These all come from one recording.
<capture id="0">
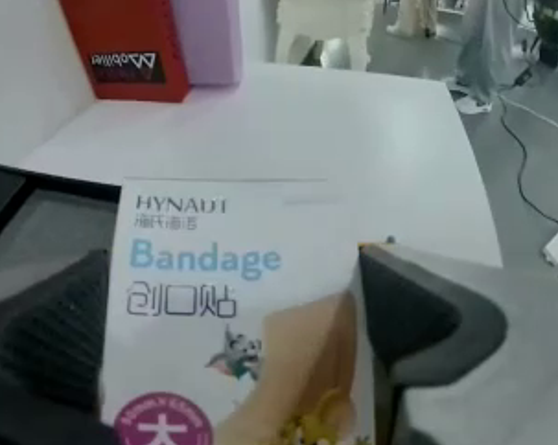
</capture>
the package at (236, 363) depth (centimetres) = 8
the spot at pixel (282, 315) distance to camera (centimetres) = 9
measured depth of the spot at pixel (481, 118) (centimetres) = 151
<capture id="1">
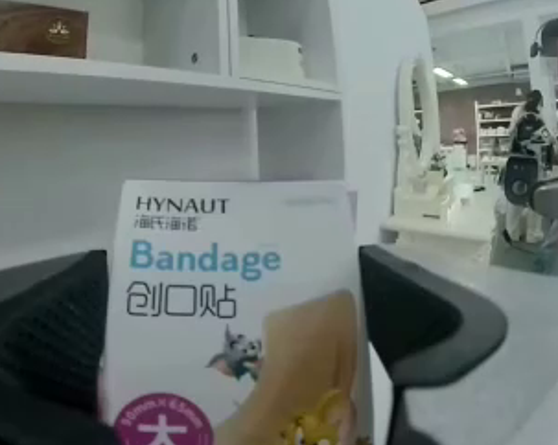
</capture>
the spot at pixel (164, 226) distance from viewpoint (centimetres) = 8
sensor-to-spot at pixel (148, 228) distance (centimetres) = 8
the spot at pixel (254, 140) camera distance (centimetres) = 67
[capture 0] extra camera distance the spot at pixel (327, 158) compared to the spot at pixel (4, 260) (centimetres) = 14
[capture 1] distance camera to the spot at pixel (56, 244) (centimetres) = 38
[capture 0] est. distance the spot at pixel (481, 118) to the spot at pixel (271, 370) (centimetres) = 202
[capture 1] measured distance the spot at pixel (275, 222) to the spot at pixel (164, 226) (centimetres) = 3
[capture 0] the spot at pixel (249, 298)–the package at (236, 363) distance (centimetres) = 2
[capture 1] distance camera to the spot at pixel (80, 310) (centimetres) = 7
